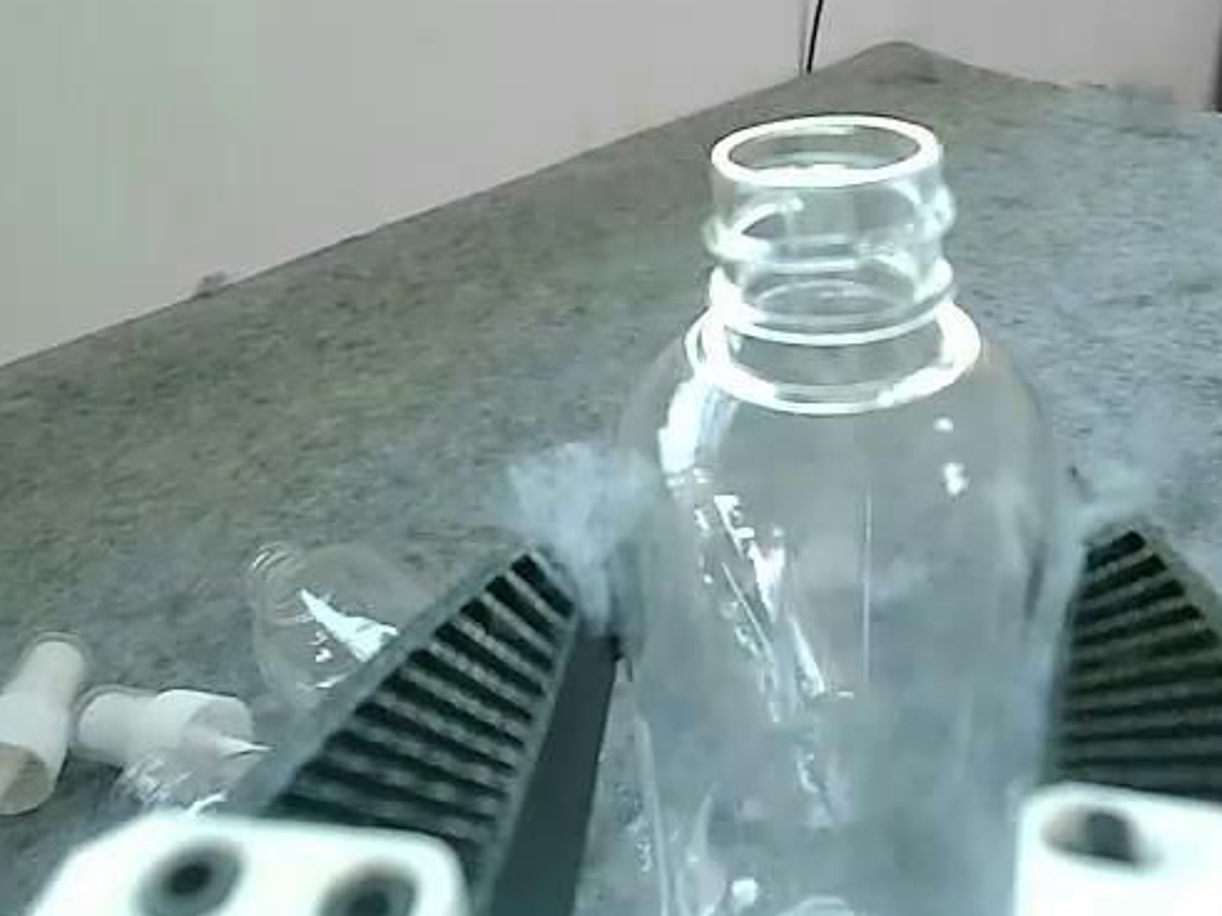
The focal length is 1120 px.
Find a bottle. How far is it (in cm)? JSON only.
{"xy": [332, 603], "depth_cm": 31.6}
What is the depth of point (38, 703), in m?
0.266
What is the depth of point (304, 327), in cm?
45.6
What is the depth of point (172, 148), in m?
0.458
